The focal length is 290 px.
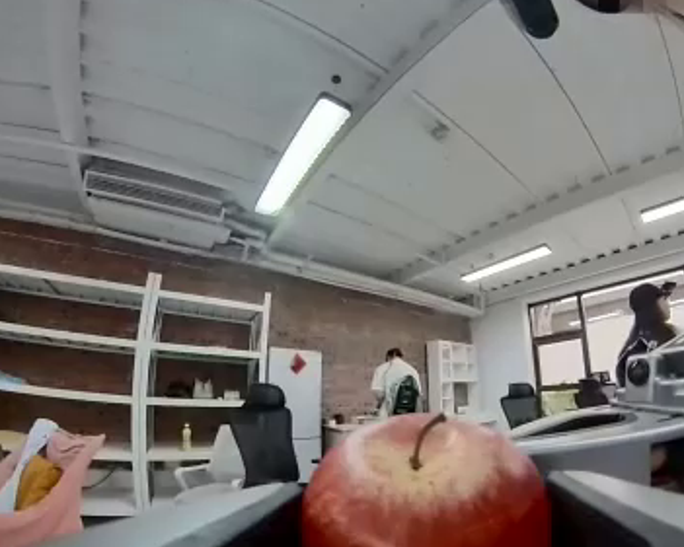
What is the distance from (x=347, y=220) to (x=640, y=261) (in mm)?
3421

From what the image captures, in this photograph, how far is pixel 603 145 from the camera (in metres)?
1.54

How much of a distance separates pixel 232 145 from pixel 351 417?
8.952 feet

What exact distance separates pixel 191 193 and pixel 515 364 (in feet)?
14.24

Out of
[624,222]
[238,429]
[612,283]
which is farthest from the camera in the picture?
[612,283]

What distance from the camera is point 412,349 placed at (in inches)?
146.46

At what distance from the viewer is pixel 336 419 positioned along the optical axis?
2.79 m

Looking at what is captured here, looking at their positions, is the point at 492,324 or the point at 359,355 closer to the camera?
the point at 359,355

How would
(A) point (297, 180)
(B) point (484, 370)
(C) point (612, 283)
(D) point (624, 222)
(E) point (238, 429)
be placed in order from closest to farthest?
(E) point (238, 429)
(A) point (297, 180)
(D) point (624, 222)
(C) point (612, 283)
(B) point (484, 370)

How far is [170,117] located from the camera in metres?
1.80

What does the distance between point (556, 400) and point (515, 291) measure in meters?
1.73

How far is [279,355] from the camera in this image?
93.84 inches

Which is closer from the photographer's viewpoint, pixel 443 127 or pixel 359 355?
pixel 443 127

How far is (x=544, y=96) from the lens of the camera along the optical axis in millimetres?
1395

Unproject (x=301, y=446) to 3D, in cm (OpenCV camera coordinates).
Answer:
(-38.5, 137.2, 213.9)

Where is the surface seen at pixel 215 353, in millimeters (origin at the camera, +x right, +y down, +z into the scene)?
(-962, 557, 2137)

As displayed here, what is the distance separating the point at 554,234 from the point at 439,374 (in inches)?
88.48

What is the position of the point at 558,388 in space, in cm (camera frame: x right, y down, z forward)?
(299.7, 151.0, 316.9)

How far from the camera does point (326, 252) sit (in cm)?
348.9

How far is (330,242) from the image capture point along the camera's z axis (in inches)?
129.49

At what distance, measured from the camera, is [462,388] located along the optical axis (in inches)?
153.15

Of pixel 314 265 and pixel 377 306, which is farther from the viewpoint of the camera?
pixel 377 306

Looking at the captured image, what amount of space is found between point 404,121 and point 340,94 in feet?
1.37
